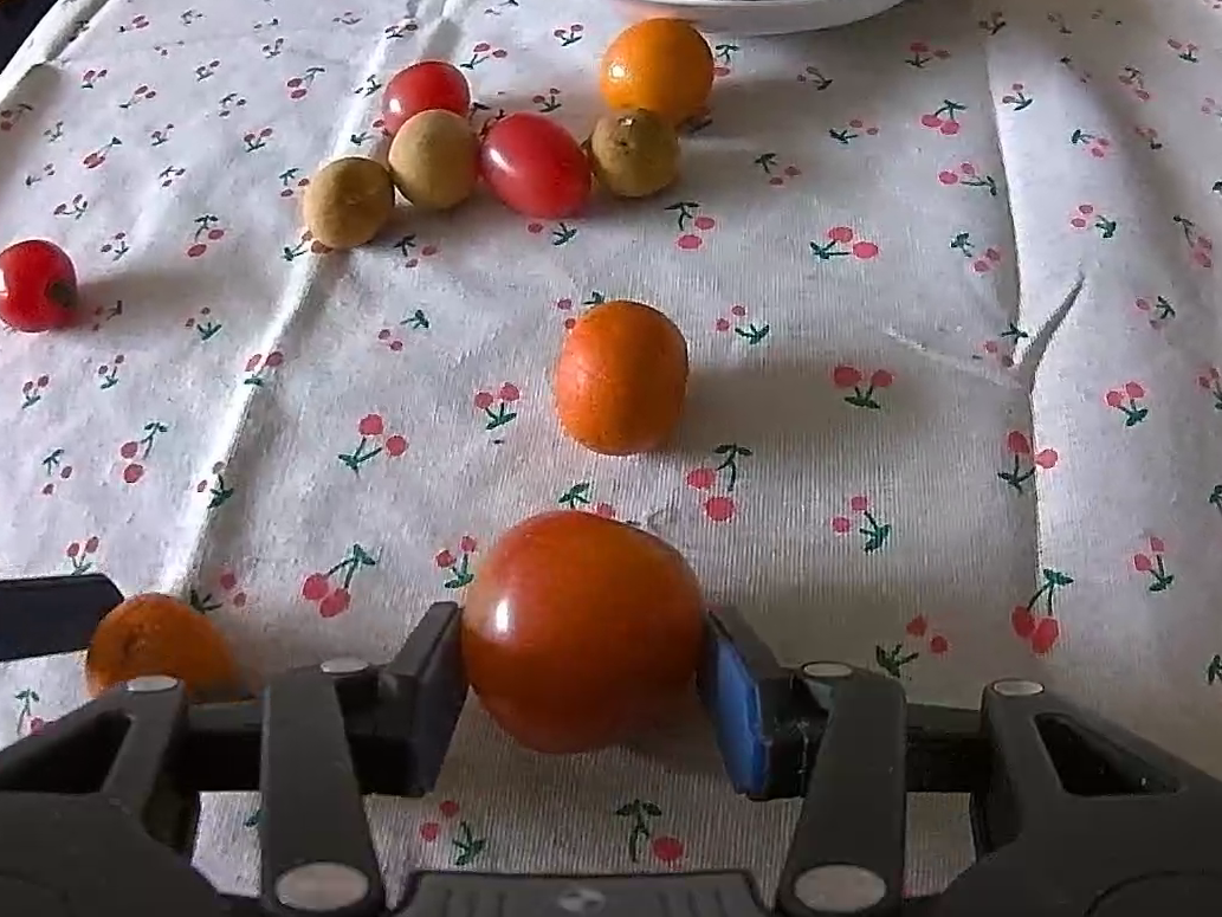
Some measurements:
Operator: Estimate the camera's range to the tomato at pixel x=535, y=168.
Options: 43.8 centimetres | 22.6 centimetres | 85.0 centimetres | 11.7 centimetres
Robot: 22.6 centimetres
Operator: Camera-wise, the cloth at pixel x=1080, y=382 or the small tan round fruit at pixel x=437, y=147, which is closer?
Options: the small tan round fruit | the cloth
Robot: the cloth
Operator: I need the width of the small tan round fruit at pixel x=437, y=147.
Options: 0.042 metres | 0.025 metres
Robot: 0.025 metres
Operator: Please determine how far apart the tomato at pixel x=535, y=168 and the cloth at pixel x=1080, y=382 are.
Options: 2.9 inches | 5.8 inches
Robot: 5.8 inches
